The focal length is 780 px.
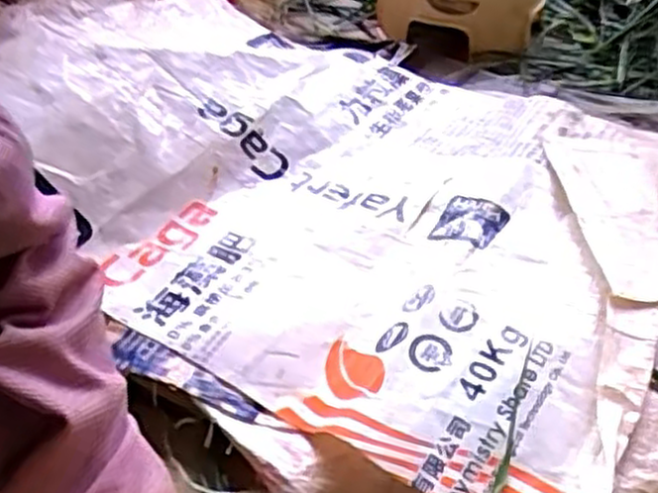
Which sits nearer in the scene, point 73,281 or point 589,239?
point 73,281

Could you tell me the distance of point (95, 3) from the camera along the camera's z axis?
3.494ft

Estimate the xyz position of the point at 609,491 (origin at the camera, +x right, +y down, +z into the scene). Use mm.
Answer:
(221, 193, 602)

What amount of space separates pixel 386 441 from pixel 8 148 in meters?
0.395

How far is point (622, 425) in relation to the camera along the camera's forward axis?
0.629 meters

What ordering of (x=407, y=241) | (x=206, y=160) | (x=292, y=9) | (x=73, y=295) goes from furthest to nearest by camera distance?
1. (x=292, y=9)
2. (x=206, y=160)
3. (x=407, y=241)
4. (x=73, y=295)

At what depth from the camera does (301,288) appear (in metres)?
0.793

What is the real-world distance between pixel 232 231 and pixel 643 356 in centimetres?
45.1

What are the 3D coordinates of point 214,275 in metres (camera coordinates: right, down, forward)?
(-0.116, 0.029, 0.816)

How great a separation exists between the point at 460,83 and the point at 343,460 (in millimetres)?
642

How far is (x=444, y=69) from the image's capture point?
3.693ft

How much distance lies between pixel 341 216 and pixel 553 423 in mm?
345

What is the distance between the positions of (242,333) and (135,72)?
388 millimetres

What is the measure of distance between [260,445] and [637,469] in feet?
1.027

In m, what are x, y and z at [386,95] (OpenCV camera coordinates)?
(0.079, -0.206, 1.046)

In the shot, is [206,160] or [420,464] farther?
[206,160]

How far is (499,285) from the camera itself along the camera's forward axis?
732 mm

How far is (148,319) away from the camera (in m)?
0.776

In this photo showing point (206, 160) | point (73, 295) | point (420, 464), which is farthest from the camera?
point (206, 160)

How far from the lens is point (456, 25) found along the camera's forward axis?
3.851 feet

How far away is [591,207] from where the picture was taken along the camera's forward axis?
79.8 centimetres

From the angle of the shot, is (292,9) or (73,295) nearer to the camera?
(73,295)

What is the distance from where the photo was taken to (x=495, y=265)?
753 mm
